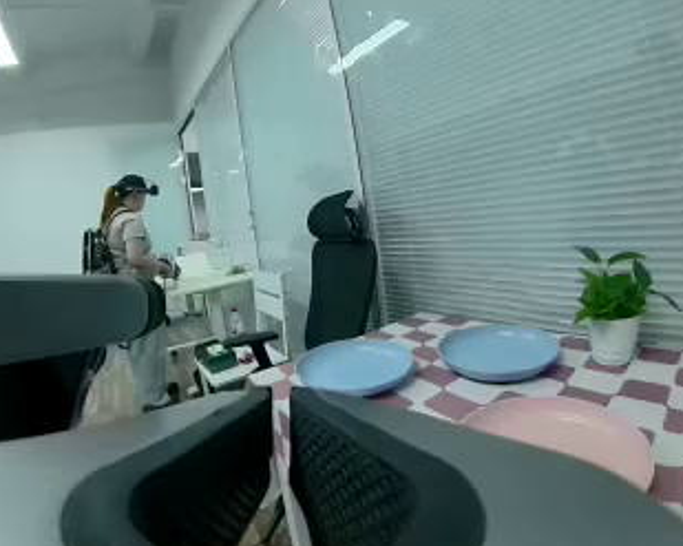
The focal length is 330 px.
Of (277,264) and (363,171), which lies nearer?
(363,171)

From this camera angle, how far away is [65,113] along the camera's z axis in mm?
2707

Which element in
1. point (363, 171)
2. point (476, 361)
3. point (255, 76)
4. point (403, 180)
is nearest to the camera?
point (476, 361)

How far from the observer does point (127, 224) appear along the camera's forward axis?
1.533 m

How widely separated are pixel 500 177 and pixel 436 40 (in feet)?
1.459

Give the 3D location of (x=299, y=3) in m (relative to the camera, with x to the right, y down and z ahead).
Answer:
(-0.149, -1.229, 1.229)

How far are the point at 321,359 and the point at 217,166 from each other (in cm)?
218.1

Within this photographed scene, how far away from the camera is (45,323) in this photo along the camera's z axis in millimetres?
78

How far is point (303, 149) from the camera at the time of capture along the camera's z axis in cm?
147.6

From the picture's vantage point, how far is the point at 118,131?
309.4 centimetres

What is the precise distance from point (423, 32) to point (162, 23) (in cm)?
341.4

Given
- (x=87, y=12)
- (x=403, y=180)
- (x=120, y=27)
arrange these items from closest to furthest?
(x=403, y=180)
(x=87, y=12)
(x=120, y=27)

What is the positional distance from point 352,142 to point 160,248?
311.5cm

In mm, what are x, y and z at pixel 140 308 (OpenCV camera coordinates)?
(-68, 14, 102)

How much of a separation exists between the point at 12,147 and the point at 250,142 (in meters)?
3.151

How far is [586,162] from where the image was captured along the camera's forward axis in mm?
664

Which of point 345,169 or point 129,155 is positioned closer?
point 345,169

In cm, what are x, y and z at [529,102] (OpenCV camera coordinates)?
(47.4, -39.4, 72.1)

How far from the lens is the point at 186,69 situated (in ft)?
8.801

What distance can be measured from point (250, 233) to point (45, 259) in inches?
107.26

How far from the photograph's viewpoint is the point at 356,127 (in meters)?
1.194

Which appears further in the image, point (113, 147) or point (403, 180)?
point (113, 147)

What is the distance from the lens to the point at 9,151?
7.965 ft
